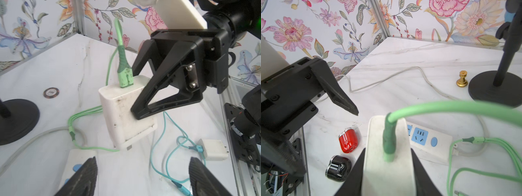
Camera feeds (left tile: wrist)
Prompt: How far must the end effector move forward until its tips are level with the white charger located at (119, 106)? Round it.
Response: about 0.03 meters

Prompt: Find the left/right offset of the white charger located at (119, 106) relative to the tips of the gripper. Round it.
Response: left by 0.02 meters

